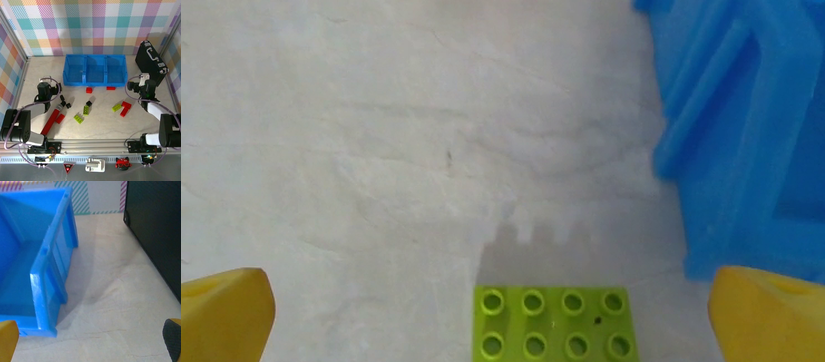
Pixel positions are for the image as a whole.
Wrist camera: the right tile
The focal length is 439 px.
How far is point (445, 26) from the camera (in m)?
0.292
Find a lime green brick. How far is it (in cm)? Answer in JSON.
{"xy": [554, 346], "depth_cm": 16.4}
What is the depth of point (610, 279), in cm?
19.1
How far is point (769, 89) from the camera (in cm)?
12.5
